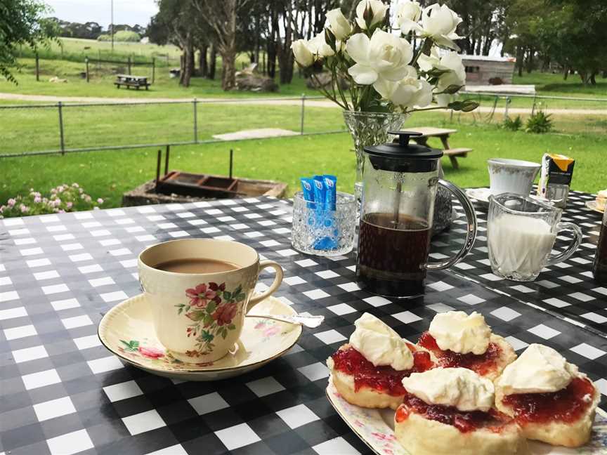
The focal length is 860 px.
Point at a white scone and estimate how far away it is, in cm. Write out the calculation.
Location: (362, 392)
Edges: (327, 364), (395, 408)
Size in the image = √((395 - 327)² + (408 - 364)²) = 81 px
Real size ≈ 5.2 cm
Depth = focal length × real size / size in the image = 860 × 5.2 / 81 = 55.2 cm
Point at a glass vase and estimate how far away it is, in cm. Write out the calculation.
Location: (380, 135)
Edges: (350, 111), (450, 224)
Size in the image = √((450 - 350)² + (224 - 111)²) = 151 px
Real size ≈ 15.7 cm
Depth = focal length × real size / size in the image = 860 × 15.7 / 151 = 89.4 cm
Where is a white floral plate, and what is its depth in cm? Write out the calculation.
Location: (159, 361)
Edges: (99, 338), (294, 343)
Size in the image = √((294 - 99)² + (343 - 338)²) = 195 px
Real size ≈ 14.1 cm
Depth = focal length × real size / size in the image = 860 × 14.1 / 195 = 62.2 cm
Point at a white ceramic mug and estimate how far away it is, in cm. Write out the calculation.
Location: (202, 296)
Edges: (157, 335), (254, 250)
Size in the image = √((254 - 157)² + (335 - 250)²) = 129 px
Real size ≈ 9.0 cm
Depth = focal length × real size / size in the image = 860 × 9.0 / 129 = 60.0 cm
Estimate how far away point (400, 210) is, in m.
0.753
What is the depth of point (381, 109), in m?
0.893
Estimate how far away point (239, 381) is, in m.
0.599
